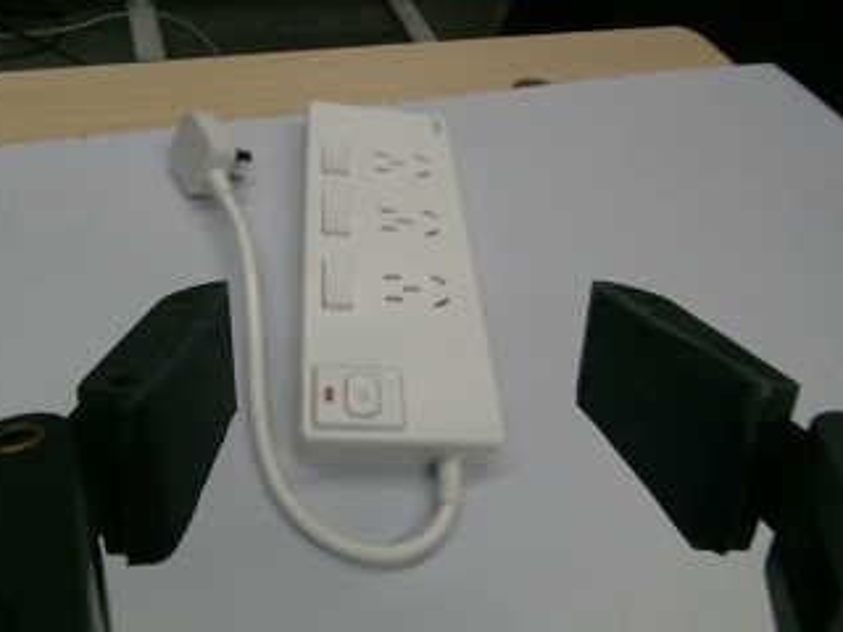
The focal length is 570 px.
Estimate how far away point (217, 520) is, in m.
0.223
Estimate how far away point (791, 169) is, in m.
0.419
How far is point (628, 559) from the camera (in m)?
0.240
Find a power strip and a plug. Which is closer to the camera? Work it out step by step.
Power strip: pixel (401, 401), depth: about 23.7 cm
Plug: pixel (201, 151), depth: about 29.5 cm
Compare the depths: 23.7 < 29.5
Closer to the camera: power strip
